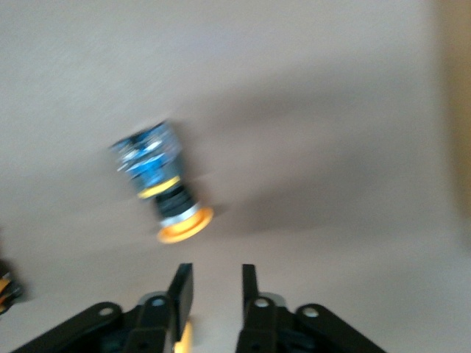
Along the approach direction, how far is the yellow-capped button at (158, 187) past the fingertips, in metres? 0.044 metres
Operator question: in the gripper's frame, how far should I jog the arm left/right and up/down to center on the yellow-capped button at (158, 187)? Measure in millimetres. 45 millimetres to the left, 48 millimetres up
